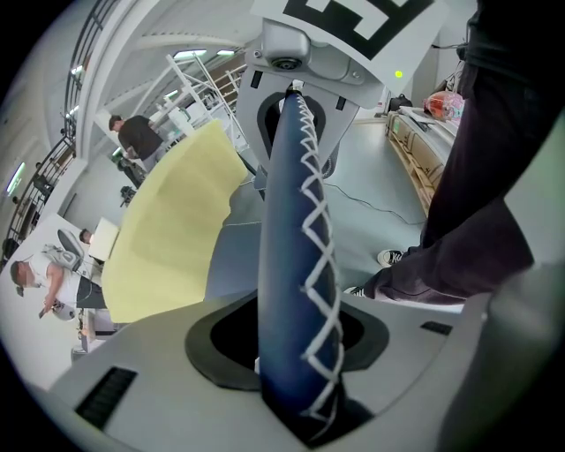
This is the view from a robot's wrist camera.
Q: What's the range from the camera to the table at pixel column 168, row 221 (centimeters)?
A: Around 43.6 cm.
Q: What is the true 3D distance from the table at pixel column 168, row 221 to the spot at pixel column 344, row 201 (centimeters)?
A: Around 107.1 cm.
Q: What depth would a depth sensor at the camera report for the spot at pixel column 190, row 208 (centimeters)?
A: Around 54.9 cm.
